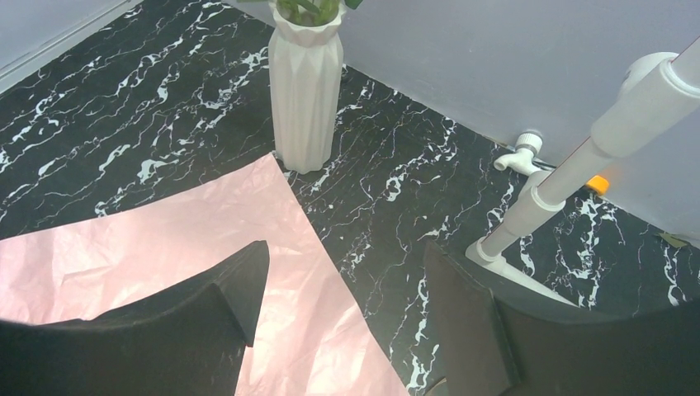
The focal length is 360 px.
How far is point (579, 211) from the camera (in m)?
0.56
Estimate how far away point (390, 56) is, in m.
0.58
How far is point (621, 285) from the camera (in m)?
0.51
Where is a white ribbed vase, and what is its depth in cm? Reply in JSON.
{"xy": [305, 49], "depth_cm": 33.9}
